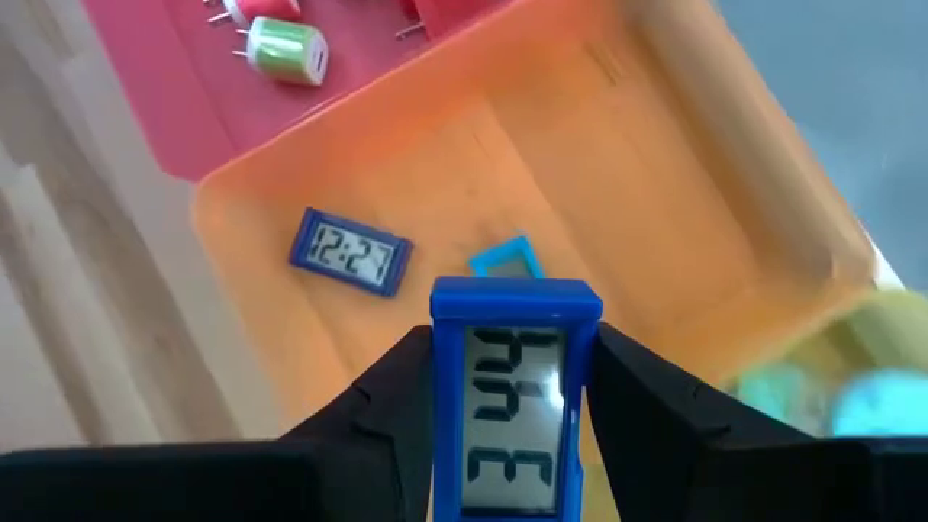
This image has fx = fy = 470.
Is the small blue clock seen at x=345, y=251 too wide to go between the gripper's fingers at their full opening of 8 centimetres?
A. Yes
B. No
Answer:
B
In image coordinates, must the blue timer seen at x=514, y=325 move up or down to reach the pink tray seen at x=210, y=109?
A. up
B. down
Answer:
A
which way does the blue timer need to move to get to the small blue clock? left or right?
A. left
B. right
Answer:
A
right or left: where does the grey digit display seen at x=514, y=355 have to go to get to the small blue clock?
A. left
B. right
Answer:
A
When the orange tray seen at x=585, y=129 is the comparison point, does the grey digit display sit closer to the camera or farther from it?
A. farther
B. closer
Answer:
B
